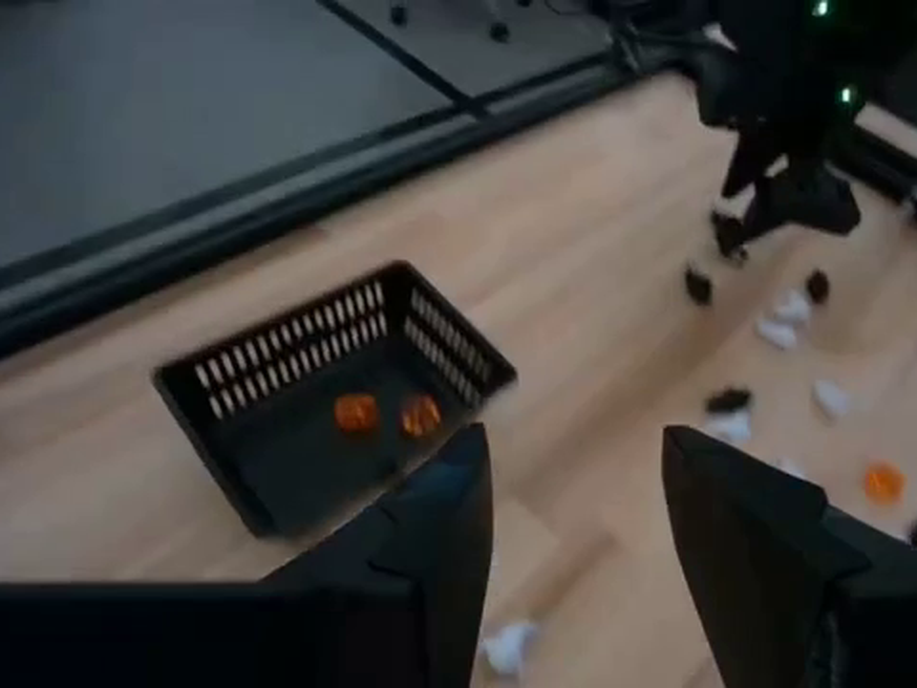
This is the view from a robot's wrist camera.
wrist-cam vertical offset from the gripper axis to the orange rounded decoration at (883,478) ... Down by 0.167 m.
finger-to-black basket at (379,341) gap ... 0.317 m.
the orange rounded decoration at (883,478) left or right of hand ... Right.
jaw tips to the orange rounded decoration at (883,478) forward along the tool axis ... 0.263 m.
